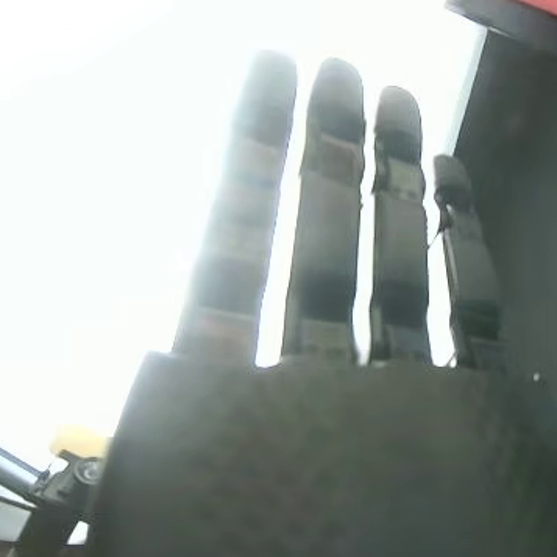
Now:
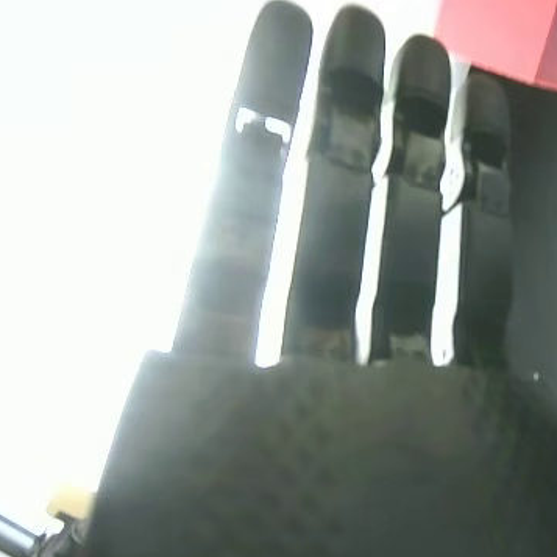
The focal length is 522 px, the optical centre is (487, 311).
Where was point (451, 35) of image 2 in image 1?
out of view
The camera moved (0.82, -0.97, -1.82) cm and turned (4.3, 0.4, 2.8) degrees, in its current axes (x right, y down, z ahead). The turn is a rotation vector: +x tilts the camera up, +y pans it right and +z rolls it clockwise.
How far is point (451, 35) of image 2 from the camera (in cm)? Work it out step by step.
Same point in image 1: out of view, so can't triangulate
Estimated depth ≈ 42.9 cm
